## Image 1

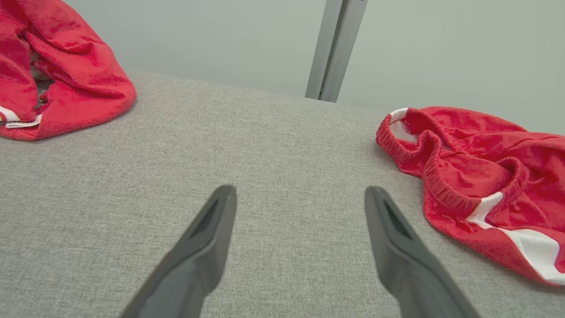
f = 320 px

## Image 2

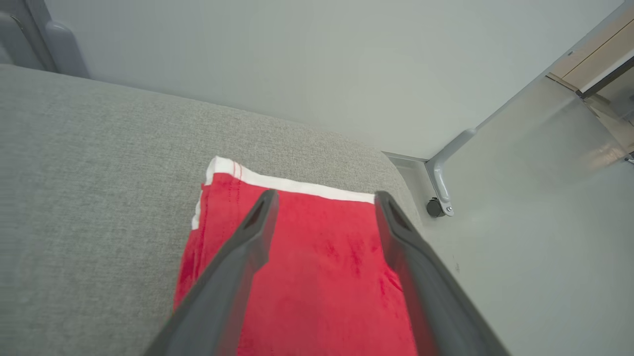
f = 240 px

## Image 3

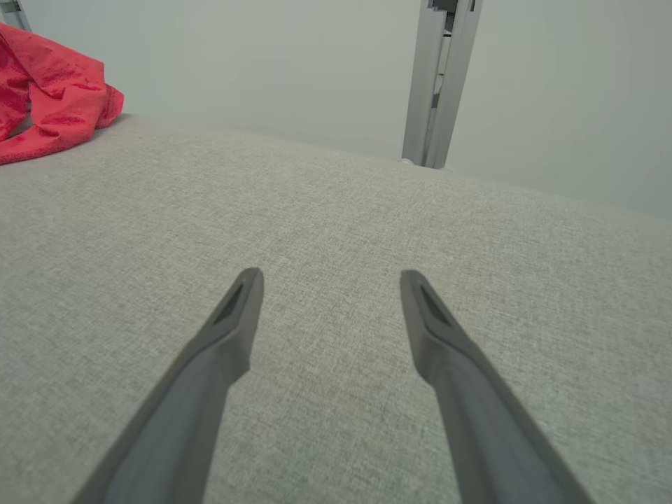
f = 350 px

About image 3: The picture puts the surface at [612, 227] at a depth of 24.3 cm.
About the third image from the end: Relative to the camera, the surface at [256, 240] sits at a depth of 21.1 cm.
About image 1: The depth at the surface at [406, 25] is 67.4 cm.
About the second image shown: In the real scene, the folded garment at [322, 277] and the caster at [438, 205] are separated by 71.6 cm, point to point.
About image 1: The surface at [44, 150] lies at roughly 24.7 cm from the camera.
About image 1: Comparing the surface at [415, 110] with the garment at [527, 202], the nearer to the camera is the garment at [527, 202].
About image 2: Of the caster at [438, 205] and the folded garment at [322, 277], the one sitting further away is the caster.
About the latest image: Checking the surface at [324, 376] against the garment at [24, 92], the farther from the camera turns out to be the garment at [24, 92].
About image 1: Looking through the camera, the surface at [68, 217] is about 20.1 cm away.
